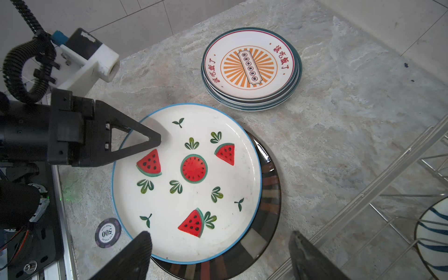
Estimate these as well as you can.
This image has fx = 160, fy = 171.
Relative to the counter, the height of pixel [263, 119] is 0.0cm.
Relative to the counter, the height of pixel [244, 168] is 2.8cm.
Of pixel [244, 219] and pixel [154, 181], pixel [244, 219] is lower.
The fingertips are 15.8cm off the counter.
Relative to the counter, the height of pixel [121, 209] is 5.7cm.
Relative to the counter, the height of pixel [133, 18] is 3.2cm.
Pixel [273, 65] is 3.1cm above the counter.
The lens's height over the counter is 26.4cm.
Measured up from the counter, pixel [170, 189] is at 3.5cm.
